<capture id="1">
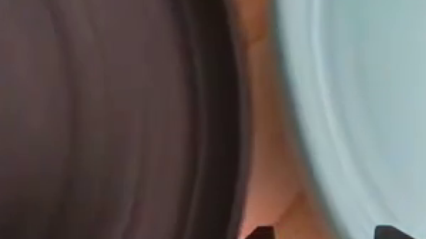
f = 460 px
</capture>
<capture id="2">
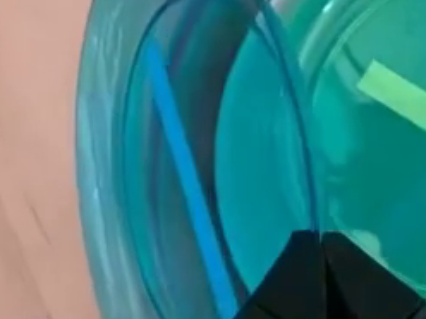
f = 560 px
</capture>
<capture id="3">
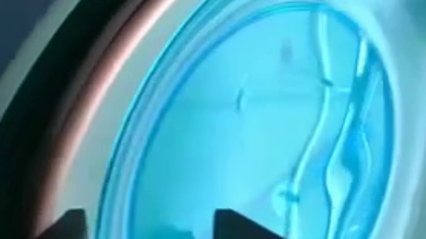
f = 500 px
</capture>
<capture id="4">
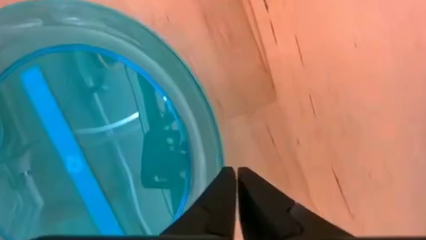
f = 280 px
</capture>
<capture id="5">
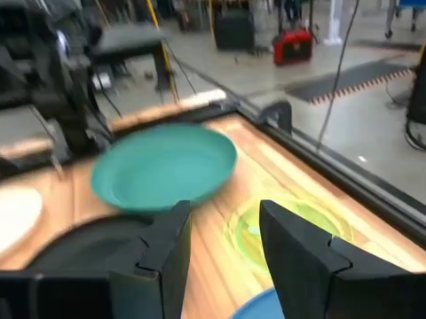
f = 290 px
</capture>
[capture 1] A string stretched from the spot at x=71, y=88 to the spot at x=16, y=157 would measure 2.1cm.
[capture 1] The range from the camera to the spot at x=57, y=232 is 11.5cm.
